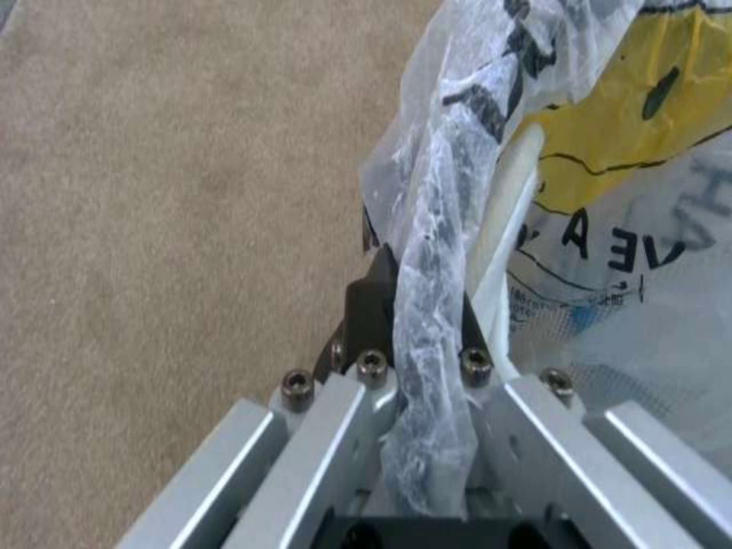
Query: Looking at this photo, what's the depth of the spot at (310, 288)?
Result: 16.3 inches
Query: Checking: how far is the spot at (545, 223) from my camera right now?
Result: 7.8 inches
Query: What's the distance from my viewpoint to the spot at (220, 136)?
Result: 18.0 inches
